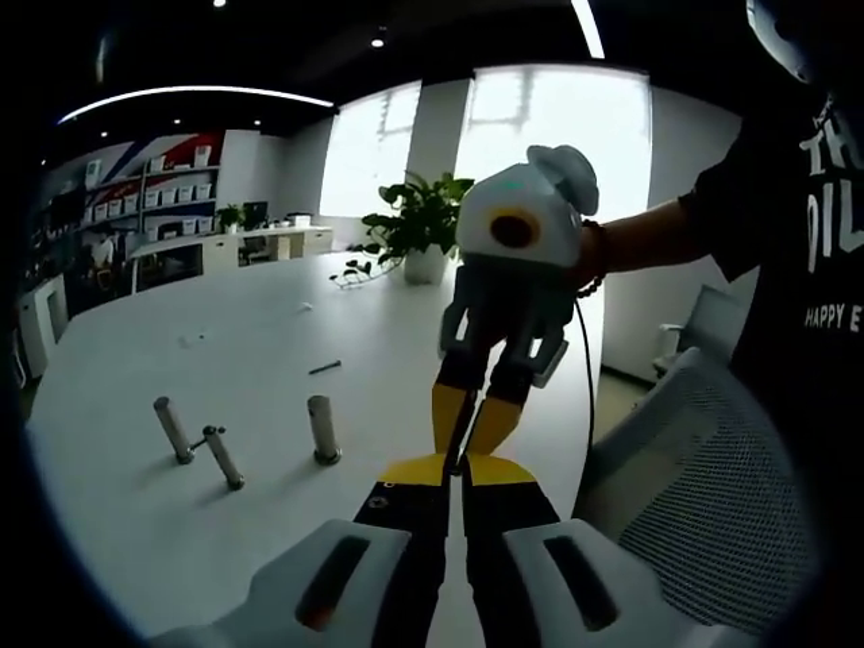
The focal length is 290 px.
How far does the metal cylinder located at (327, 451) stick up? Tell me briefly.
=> The metal cylinder located at (327, 451) stands 2.6 inches high.
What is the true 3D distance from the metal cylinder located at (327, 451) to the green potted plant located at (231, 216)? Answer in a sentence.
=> The 3D distance between the metal cylinder located at (327, 451) and the green potted plant located at (231, 216) comes to 133.6 inches.
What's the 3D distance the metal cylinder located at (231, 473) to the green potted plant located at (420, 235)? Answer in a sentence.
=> The estimated distance from the green potted plant located at (420, 235) to the metal cylinder located at (231, 473) is 29.6 inches.
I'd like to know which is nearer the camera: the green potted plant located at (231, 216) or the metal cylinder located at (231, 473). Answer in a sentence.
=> Depth-wise, of the green potted plant located at (231, 216) and the metal cylinder located at (231, 473), the nearer is the metal cylinder.
